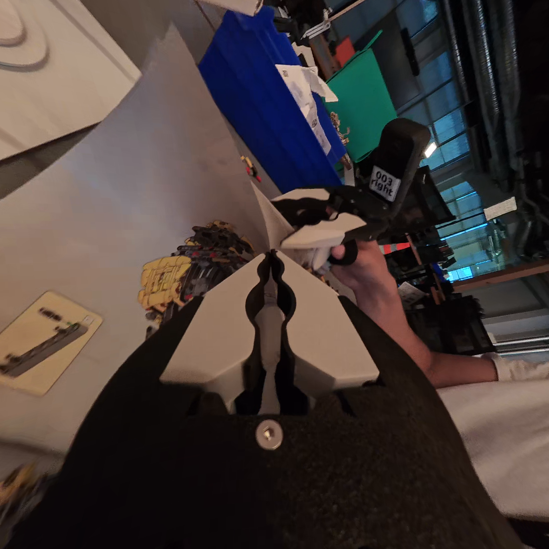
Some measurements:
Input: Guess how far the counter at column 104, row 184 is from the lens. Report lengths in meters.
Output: 0.178 meters
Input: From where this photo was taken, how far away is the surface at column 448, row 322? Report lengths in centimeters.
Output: 190.9 centimeters
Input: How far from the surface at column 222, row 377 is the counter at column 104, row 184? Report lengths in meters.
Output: 0.191 meters
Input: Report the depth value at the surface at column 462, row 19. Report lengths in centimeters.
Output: 408.0 centimeters
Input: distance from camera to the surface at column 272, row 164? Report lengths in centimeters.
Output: 39.3 centimeters
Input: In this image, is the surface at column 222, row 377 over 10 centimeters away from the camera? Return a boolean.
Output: false
